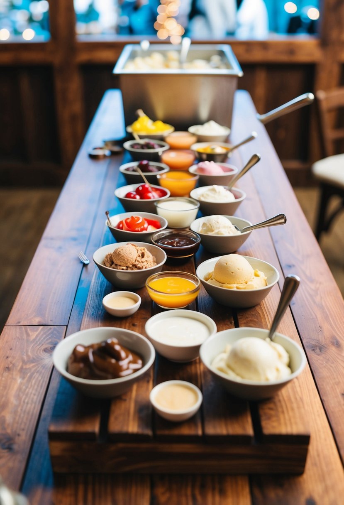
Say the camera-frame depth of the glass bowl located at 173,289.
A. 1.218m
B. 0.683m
A.
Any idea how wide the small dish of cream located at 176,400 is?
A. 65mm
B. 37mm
A.
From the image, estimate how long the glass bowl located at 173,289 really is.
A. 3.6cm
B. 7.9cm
B.
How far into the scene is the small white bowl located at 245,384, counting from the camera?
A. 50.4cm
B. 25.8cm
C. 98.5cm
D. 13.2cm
C.
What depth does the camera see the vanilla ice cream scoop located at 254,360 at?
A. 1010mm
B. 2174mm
A.
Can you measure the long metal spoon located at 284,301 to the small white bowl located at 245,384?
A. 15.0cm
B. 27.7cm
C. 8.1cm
A.
